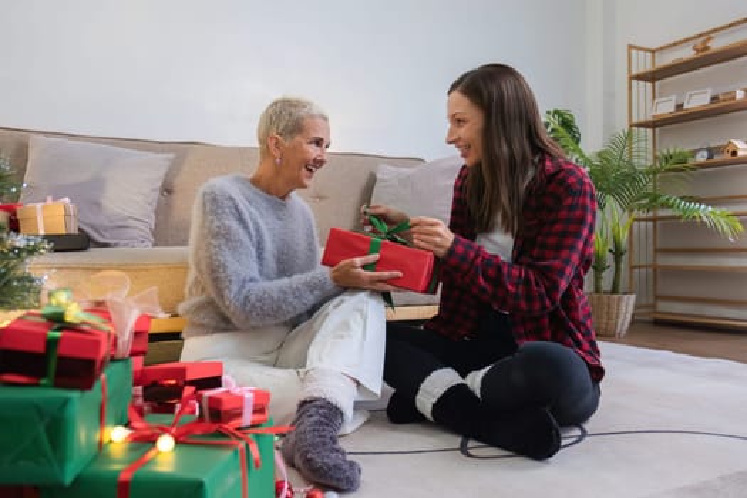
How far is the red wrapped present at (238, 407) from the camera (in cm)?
79.1
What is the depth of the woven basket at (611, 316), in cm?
326.2
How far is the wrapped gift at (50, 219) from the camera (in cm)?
183.8
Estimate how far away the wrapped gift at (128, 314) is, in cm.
80.1
